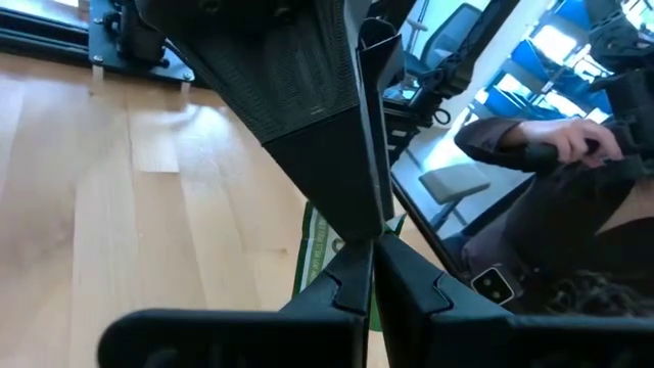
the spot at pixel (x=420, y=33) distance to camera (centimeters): 303
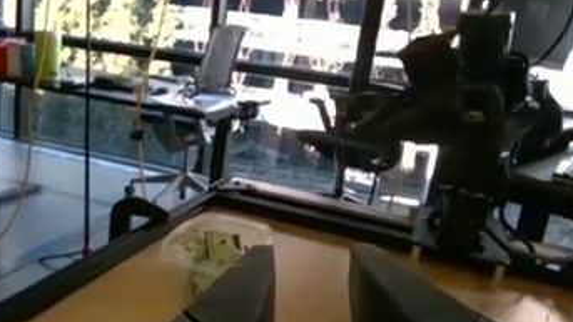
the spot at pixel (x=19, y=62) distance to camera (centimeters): 214
